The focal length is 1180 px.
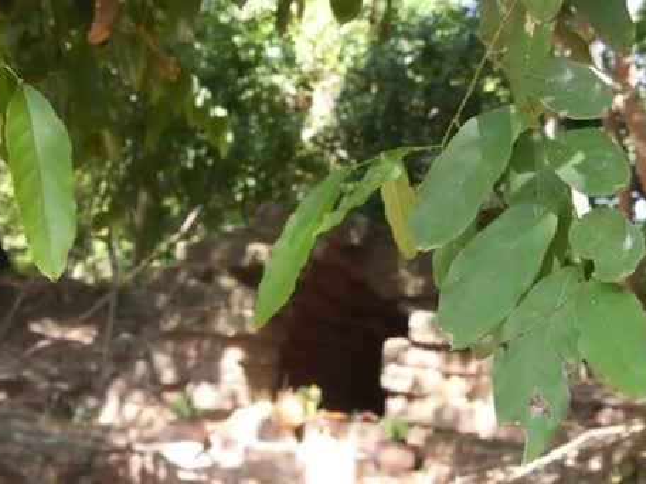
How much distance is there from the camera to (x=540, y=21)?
3.90 feet

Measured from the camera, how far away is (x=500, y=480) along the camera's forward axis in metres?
5.93

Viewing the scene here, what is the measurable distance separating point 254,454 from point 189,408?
831 millimetres

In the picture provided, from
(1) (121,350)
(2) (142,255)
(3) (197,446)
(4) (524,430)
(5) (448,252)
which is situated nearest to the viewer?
(4) (524,430)

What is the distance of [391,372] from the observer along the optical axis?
286 inches

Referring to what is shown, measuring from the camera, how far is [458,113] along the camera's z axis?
1114 mm

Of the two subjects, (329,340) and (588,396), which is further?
(329,340)

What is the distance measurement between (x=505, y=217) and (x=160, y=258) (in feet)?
29.9

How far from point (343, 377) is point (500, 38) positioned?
7984mm

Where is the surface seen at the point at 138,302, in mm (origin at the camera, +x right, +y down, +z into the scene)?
(-1379, 449, 8825)

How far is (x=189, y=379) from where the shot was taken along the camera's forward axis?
7814mm

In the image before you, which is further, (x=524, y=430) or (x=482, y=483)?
(x=482, y=483)

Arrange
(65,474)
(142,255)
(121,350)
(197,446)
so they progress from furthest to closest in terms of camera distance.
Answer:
(142,255) → (121,350) → (197,446) → (65,474)

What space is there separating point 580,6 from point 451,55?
25.0 feet

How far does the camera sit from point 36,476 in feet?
19.4

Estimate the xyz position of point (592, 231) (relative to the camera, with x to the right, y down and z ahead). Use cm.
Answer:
(22, -1, 96)

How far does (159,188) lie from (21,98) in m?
9.12

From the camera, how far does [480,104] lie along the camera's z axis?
26.6ft

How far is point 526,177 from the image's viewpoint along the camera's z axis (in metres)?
1.04

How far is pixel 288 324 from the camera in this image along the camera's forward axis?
846 centimetres

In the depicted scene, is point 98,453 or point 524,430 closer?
point 524,430

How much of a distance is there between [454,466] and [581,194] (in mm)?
5784

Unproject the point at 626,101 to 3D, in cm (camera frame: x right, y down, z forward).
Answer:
(116, -54, 447)
